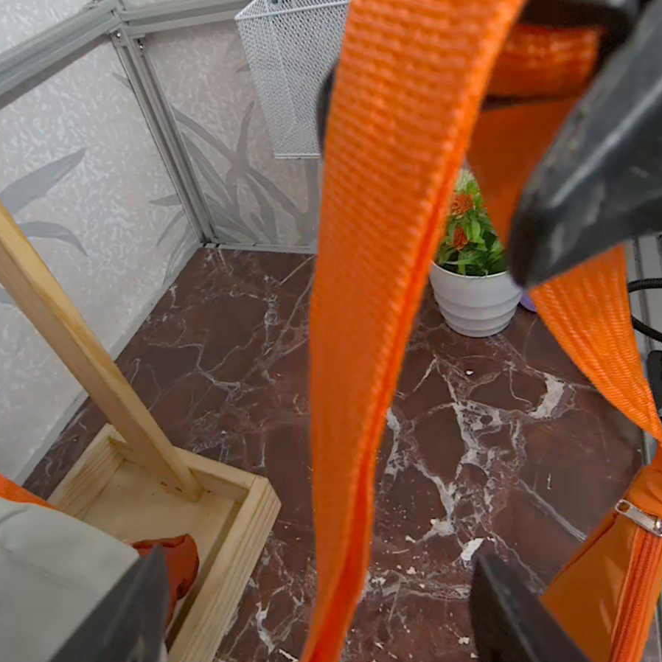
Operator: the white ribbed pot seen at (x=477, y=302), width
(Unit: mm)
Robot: Probably around 97 mm.
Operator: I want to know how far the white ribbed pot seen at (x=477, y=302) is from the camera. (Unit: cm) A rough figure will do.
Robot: I'd estimate 60 cm.
